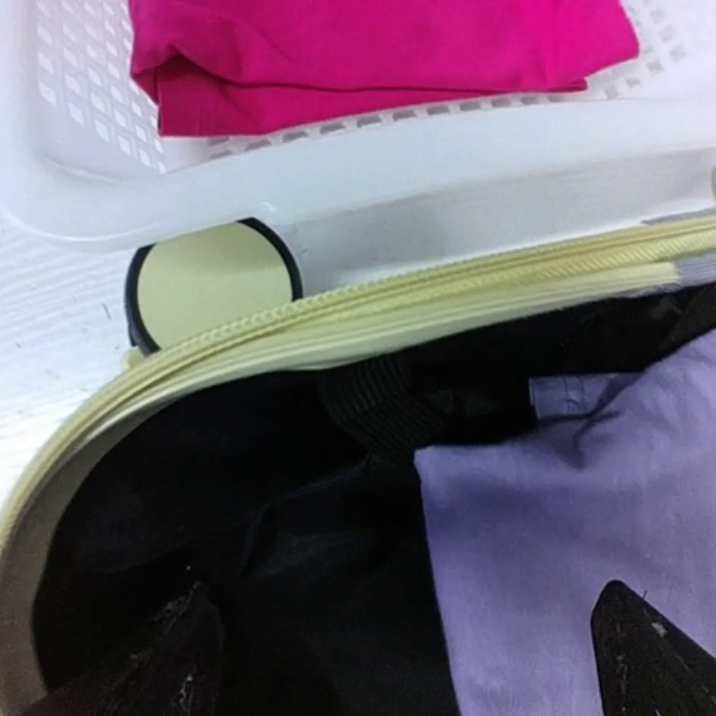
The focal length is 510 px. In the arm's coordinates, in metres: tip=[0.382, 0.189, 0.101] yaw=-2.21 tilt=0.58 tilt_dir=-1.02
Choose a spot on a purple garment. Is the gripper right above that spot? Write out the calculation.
Purple garment: pixel (680, 478)
Going straight down, the gripper lands at: (346, 520)
Error right in the image ≈ 0.113 m
Error up in the image ≈ 0.013 m
Image right, in the arm's axes = (cos(yaw), sin(yaw)) = (cos(-2.21), sin(-2.21)) = (-0.597, -0.803)
Image up, in the arm's axes = (-sin(yaw), cos(yaw)) = (0.803, -0.597)
Move = error right · image right + error up · image up = 0.113 · (-0.597, -0.803) + 0.013 · (0.803, -0.597) = (-0.057, -0.099) m
New position = tip + move = (0.382, 0.189) + (-0.057, -0.099) = (0.325, 0.090) m
Length of the move = √((-0.057)² + (-0.099)²) = 0.114 m
Lined up (within 0.02 m)? 0.114 ≥ 0.02, so no
